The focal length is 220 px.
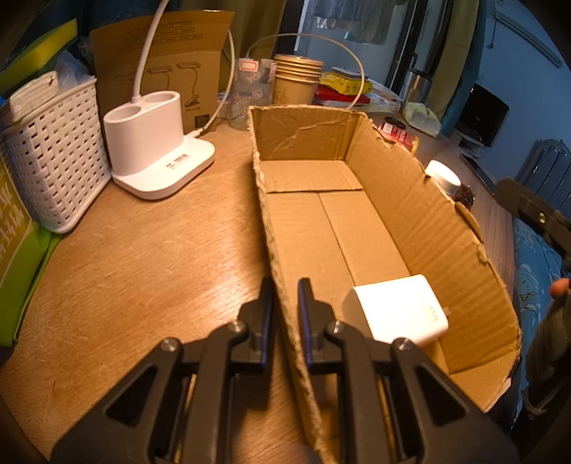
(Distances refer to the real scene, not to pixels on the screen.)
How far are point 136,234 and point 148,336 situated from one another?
0.276 ft

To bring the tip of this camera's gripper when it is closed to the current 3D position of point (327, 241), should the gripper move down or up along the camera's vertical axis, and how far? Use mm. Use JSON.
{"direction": "up", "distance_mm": 27}

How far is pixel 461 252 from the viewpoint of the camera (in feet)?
0.369

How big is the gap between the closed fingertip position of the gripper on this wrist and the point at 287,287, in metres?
0.014

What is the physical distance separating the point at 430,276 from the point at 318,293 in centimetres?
9.0

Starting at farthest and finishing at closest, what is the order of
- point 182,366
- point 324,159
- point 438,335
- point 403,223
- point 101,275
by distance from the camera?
point 324,159
point 403,223
point 101,275
point 438,335
point 182,366

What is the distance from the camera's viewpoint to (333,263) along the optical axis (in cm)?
16.1

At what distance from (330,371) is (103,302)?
0.146m

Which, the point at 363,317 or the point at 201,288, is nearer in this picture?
the point at 363,317

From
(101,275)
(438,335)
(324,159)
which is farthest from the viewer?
(324,159)

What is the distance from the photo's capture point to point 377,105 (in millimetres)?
488

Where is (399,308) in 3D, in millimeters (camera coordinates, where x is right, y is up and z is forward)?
(66, -44, 107)

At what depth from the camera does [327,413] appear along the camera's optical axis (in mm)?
90

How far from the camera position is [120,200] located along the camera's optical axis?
16.7 cm

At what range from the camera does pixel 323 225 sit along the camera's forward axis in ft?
0.602

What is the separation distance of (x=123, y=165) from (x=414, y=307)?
0.264 metres

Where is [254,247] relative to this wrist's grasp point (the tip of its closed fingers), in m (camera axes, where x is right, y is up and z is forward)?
(-0.021, 0.023, 0.031)

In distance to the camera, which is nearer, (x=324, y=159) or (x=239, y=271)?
(x=239, y=271)

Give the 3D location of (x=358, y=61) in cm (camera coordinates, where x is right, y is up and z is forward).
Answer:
(12.2, 27.9, 26.3)

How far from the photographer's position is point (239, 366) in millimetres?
67

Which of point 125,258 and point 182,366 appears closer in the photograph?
point 182,366

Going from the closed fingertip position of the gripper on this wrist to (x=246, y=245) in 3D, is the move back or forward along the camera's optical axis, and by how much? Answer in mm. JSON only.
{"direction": "forward", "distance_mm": 31}

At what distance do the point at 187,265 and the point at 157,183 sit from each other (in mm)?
89

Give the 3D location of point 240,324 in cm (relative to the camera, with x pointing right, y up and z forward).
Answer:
(-1.7, -3.6, 7.9)

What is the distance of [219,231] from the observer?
0.165 m

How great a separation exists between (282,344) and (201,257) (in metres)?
0.081

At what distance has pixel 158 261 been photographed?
0.138 m
